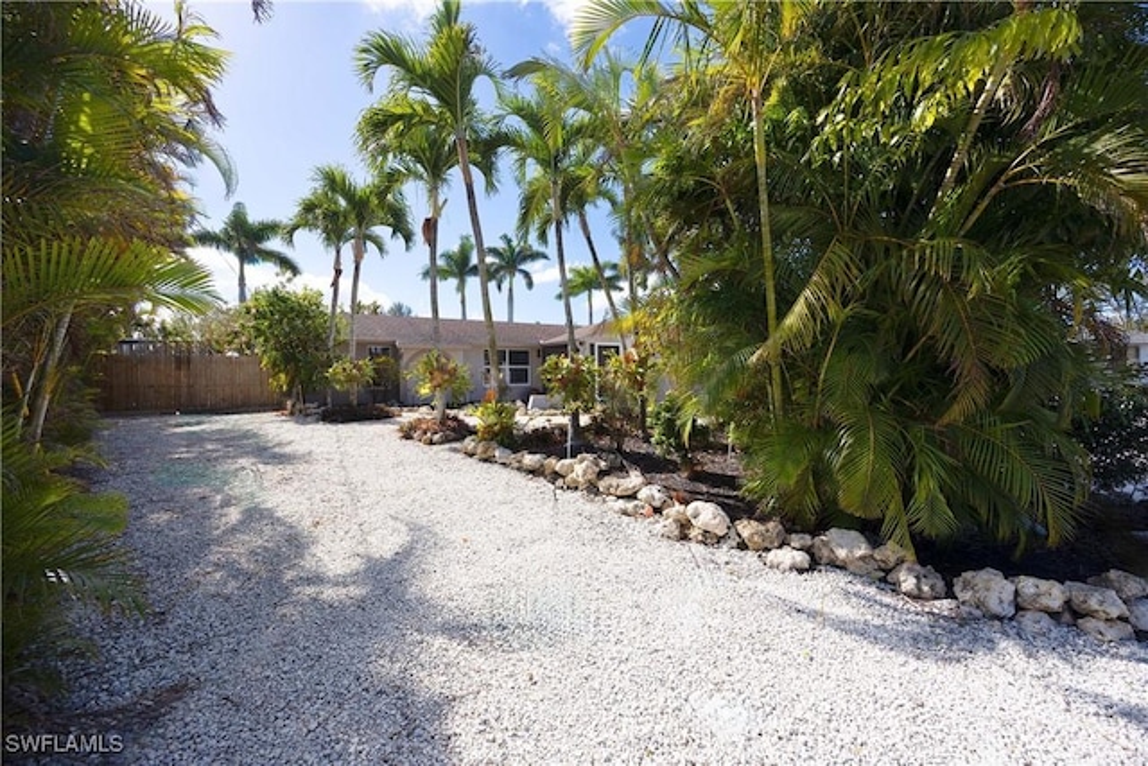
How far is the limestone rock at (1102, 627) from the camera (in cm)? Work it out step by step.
Endpoints: (1077, 627), (1135, 633)
Physical span ≈ 39.0 cm
Span in pixels = √((1135 − 1077)² + (633 − 627)²) = 58 px
Focal length ≈ 500 px
Depth = focal length × physical span ÷ span in pixels = 500 × 39.0 ÷ 58 = 336.2 cm
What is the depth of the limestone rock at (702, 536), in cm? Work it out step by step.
Endpoints: (687, 533), (720, 542)
Physical span ≈ 33.5 cm
Span in pixels = √((720 − 687)² + (542 − 533)²) = 34 px
Depth = focal length × physical span ÷ span in pixels = 500 × 33.5 ÷ 34 = 492.6 cm
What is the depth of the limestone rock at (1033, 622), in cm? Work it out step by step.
Endpoints: (1014, 620), (1057, 626)
Physical span ≈ 30.4 cm
Span in pixels = √((1057 − 1014)² + (626 − 620)²) = 43 px
Depth = focal length × physical span ÷ span in pixels = 500 × 30.4 ÷ 43 = 353.5 cm
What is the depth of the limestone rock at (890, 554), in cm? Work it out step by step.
Endpoints: (878, 567), (909, 552)
Physical span ≈ 27.9 cm
Span in pixels = √((909 − 878)² + (567 − 552)²) = 34 px
Depth = focal length × physical span ÷ span in pixels = 500 × 27.9 ÷ 34 = 410.3 cm
